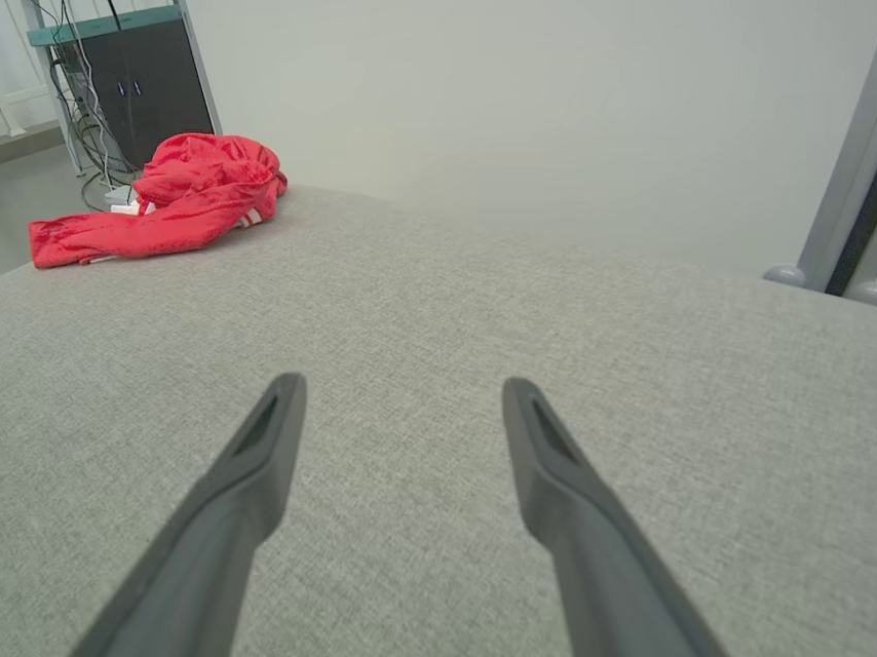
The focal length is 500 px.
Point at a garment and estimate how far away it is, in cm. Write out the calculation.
Pixel: (165, 209)
Opposite edges: (31, 258), (275, 155)
Span in the image = sqrt((275 - 31)^2 + (258 - 155)^2) = 265 px
True span ≈ 22.4 cm
Distance from the camera = focal length * true span / span in the image = 500 * 22.4 / 265 = 42.3 cm
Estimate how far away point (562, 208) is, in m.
0.65
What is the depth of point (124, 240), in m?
0.38
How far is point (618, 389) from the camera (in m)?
0.21
